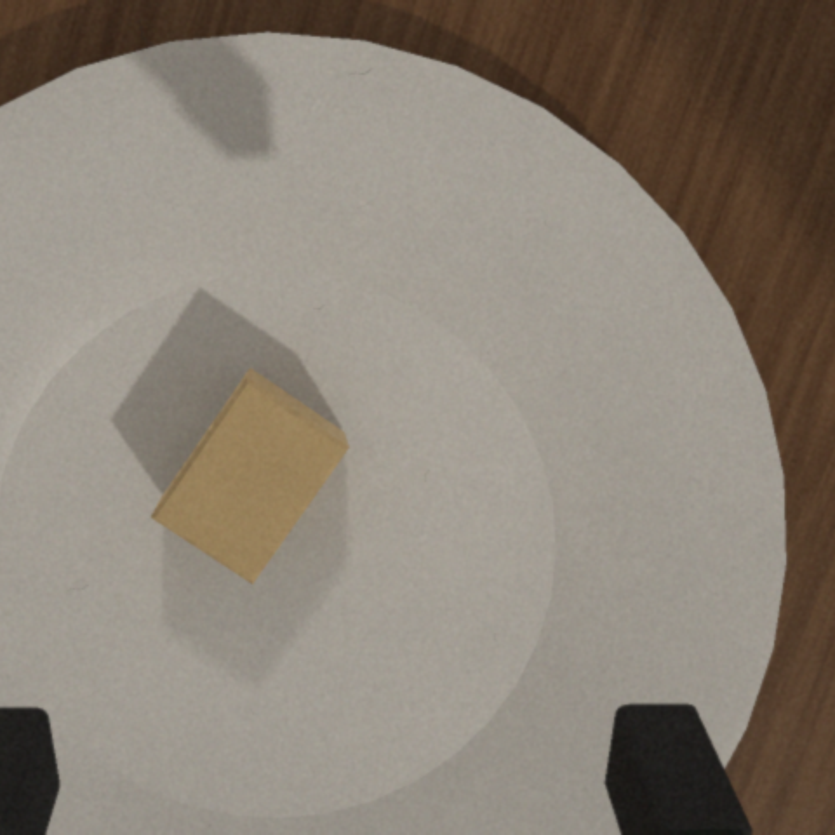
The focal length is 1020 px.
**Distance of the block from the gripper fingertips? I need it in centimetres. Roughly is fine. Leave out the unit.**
9

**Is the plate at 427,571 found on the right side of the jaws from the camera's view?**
Yes.

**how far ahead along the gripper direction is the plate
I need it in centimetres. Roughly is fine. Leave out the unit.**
10

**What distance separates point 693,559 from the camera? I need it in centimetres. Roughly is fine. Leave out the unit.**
23

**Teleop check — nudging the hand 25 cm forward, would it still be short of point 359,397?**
No.

